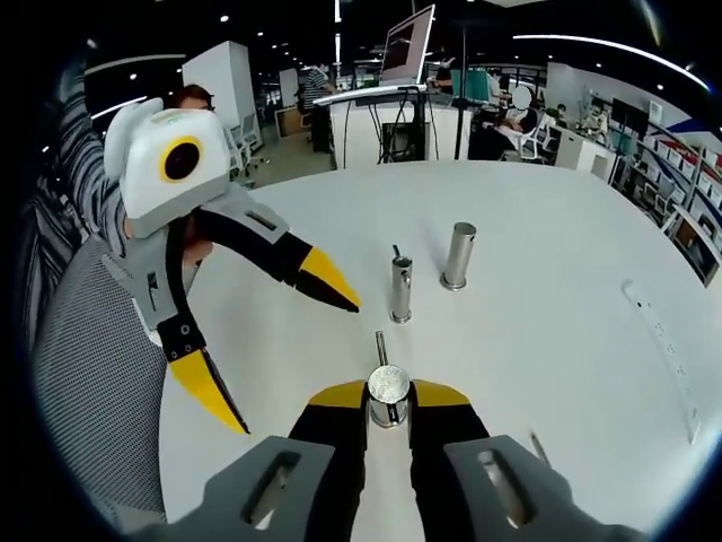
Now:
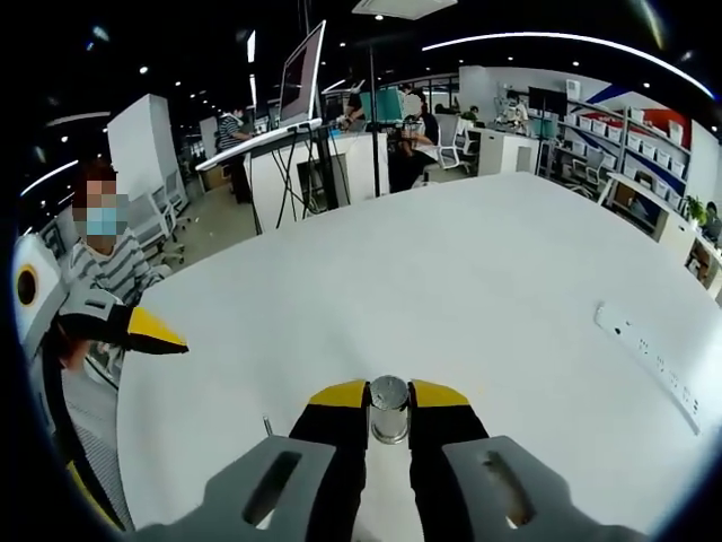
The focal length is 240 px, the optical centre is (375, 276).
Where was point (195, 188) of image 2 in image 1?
[269, 132]
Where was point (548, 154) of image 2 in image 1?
[623, 170]
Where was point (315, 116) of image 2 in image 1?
[422, 82]
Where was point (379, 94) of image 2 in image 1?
[469, 73]
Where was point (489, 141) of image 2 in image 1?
[568, 142]
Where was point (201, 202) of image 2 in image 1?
[274, 146]
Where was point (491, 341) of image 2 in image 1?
[542, 269]
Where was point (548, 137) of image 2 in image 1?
[626, 153]
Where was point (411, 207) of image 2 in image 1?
[493, 173]
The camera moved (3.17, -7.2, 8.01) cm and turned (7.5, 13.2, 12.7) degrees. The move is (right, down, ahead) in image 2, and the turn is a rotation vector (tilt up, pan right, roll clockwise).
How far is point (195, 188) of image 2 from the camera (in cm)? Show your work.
Match in image 1: (269, 132)
Lens distortion: too large to triangulate
Depth by eye ≈ 361.7 cm
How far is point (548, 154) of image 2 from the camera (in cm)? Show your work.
Match in image 1: (623, 170)
Lens distortion: too large to triangulate
Depth by eye ≈ 336.8 cm
